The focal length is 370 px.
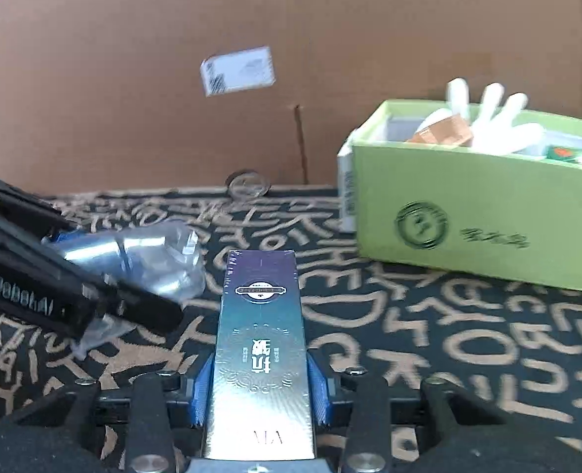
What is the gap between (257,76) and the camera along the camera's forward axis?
35.9cm

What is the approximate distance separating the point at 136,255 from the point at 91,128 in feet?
1.19

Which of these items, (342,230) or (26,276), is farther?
(342,230)

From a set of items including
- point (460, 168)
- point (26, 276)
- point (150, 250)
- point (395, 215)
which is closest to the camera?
point (26, 276)

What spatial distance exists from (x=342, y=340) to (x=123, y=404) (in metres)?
0.14

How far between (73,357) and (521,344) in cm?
26.8

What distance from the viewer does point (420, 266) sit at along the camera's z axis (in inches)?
9.71

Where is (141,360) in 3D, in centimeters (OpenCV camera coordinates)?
(-8.6, 7.1, 18.9)

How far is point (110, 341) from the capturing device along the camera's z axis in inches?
7.99

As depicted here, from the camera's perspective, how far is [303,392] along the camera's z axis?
98 millimetres

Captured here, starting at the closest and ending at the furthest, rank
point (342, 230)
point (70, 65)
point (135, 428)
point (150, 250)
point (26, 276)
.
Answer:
point (135, 428) < point (26, 276) < point (150, 250) < point (342, 230) < point (70, 65)

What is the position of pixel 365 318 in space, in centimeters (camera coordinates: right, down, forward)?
(4.4, 4.7, 20.7)

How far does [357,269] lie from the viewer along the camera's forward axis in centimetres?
25.2

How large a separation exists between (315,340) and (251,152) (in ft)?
0.87

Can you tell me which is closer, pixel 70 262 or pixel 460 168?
pixel 70 262

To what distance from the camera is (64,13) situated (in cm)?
34.3

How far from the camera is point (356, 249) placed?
0.28 m

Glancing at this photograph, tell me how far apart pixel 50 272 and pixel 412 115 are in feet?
1.10

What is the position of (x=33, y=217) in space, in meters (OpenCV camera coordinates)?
(-0.140, -0.014, 0.165)

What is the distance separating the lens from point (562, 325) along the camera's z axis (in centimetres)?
17.6

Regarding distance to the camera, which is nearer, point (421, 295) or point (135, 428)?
point (135, 428)

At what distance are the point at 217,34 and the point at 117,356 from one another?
1.065 feet

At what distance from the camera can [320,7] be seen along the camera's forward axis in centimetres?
31.0
